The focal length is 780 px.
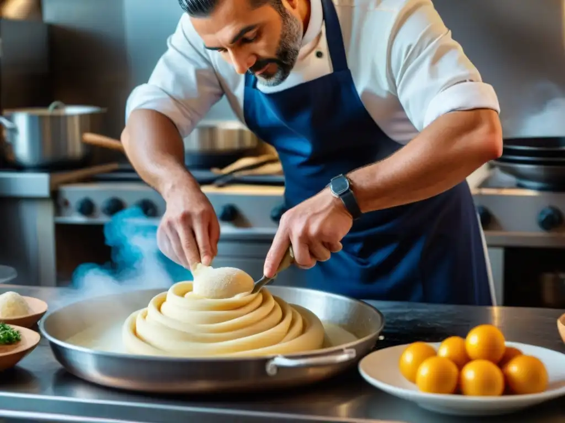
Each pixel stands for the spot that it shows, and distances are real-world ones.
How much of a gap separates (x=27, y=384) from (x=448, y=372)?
2.17ft

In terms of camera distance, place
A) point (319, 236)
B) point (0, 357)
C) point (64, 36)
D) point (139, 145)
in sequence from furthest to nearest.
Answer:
point (64, 36) > point (139, 145) > point (319, 236) > point (0, 357)

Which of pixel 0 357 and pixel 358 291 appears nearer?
pixel 0 357

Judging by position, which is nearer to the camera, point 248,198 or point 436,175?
point 436,175

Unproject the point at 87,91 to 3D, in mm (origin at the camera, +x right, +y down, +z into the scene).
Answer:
(-954, -590, 3811)

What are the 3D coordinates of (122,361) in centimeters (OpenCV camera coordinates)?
(-24, 22, 115)

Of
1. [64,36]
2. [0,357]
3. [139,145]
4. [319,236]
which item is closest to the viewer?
[0,357]

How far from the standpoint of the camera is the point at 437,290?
2.15m

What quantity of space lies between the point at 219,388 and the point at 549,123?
2.53 m

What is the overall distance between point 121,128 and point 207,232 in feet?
7.12

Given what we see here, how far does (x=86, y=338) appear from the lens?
1.44 m

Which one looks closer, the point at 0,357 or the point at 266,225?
the point at 0,357

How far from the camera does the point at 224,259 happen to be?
3023mm

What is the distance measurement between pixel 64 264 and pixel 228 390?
2.24 metres

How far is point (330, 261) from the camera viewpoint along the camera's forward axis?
223cm

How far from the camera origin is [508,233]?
9.23 feet

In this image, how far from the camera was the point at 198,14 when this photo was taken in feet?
5.57

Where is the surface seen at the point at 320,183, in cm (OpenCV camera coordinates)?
(11, -8, 222)

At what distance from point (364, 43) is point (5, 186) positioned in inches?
71.6

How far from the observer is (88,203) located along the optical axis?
311 centimetres

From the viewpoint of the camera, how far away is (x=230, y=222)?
2.99 m

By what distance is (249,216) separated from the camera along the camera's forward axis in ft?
9.77

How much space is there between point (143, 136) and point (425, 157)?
819mm
